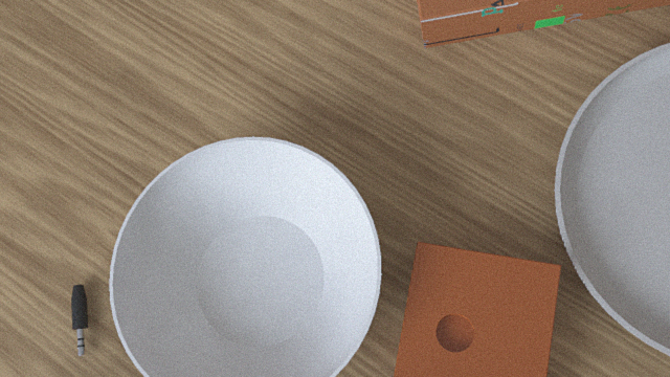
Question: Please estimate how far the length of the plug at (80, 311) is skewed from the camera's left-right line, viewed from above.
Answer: ~82°

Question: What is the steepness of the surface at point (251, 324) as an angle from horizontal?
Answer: ~0°

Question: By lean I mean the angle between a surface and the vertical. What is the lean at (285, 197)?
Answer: ~53°

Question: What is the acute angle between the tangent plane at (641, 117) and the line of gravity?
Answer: ~90°

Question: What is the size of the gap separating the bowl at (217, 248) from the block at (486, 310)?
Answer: ~1.7 cm

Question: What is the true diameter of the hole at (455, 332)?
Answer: ~1.7 cm

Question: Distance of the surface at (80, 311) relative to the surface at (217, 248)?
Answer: ~7.9 cm

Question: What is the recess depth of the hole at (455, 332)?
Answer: ~0.5 cm

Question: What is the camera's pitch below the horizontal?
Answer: ~72°

